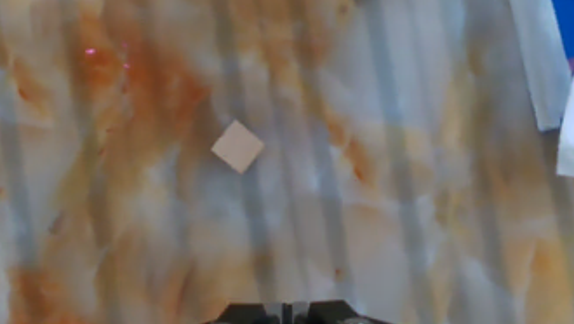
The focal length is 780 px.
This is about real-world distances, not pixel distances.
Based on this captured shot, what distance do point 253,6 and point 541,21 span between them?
0.487 ft

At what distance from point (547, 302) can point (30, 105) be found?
29.1cm

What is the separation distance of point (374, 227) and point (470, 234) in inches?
1.99

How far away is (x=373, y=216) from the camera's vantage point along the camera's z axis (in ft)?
1.371

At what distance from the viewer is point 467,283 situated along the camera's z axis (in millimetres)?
418

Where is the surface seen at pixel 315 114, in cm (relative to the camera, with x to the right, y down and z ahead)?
(1.5, -2.6, 41.7)

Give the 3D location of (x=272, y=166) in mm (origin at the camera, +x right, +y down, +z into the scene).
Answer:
(-8, 2, 418)

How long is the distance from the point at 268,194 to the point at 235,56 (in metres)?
0.075

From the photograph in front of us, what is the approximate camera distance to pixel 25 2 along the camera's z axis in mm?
417

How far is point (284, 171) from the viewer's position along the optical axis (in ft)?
1.371

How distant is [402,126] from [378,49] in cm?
4.3

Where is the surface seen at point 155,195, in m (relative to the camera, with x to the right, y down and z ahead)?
(-0.069, 0.018, 0.418)

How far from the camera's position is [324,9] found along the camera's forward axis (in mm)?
417

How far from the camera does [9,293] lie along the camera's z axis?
1.371 ft

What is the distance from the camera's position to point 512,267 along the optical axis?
41.7 centimetres

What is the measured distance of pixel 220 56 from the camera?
417mm

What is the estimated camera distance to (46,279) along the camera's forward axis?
418 mm

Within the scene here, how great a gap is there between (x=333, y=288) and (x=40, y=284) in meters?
0.153
